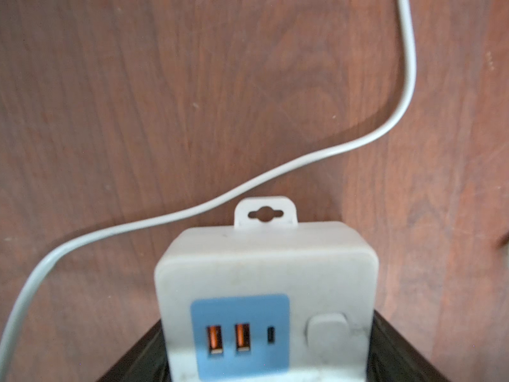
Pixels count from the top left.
How big is the gap between the gripper tips and the white plug, in mm? Roughly is fine.
Answer:
37
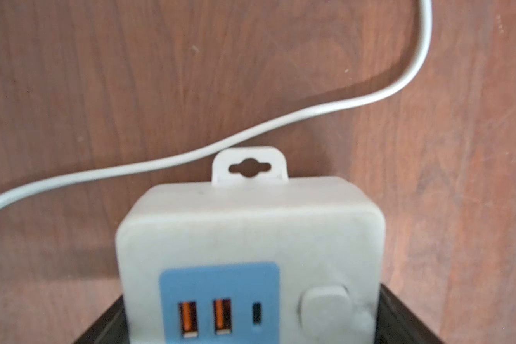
How big is the gap between the gripper tips and the power strip seen at <251, 259>, in mm? Roughly is fine.
Answer:
33
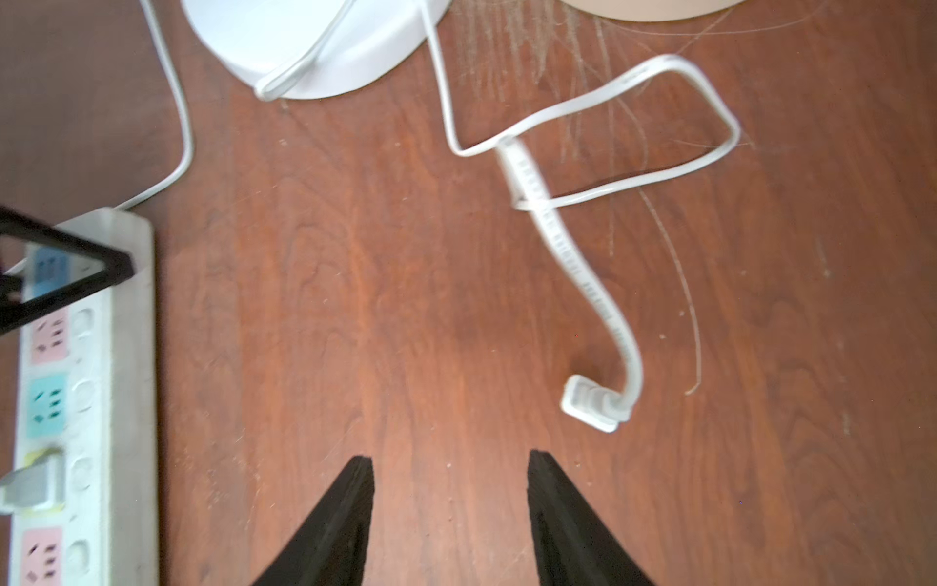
How big is the gap between the gripper tips and the power strip, in mm? Roughly is fine.
Answer:
246
